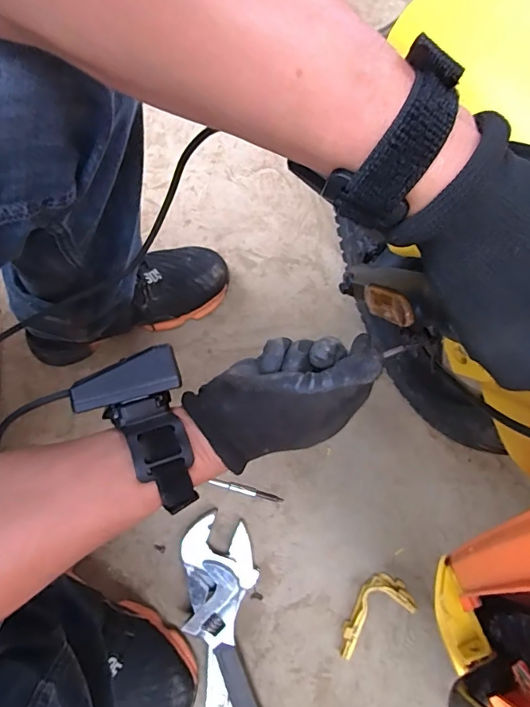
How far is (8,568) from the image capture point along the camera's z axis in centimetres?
22.9

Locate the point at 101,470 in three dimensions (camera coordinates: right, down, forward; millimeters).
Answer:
(-95, 68, 266)

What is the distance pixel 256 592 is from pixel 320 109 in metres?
0.551

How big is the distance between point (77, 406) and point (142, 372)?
1.75 inches

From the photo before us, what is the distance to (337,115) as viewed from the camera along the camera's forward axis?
6.40 inches

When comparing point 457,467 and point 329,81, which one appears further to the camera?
point 457,467

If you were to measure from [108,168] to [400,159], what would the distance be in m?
0.194

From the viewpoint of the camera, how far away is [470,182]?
17.5 centimetres

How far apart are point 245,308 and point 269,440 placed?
1.215 ft

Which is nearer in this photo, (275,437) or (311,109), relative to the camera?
(311,109)

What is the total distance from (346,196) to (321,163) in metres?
0.018

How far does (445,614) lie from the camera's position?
339 mm

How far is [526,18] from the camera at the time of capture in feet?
0.895

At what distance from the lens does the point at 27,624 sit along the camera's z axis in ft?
1.218

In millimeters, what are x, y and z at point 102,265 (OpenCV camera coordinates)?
(-144, -78, 403)

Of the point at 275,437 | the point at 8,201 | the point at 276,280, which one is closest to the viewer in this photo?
the point at 8,201

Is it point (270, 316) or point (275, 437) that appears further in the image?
point (270, 316)

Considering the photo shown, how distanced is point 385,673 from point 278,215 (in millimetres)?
612

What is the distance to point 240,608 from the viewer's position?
21.74 inches

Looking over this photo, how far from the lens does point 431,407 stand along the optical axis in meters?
0.503

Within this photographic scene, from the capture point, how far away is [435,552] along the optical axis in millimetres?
571

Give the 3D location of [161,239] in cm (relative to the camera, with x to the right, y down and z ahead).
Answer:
(-15.1, -16.6, 66.5)

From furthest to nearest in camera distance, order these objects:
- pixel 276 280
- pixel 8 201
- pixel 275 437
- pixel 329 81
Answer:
1. pixel 276 280
2. pixel 275 437
3. pixel 8 201
4. pixel 329 81
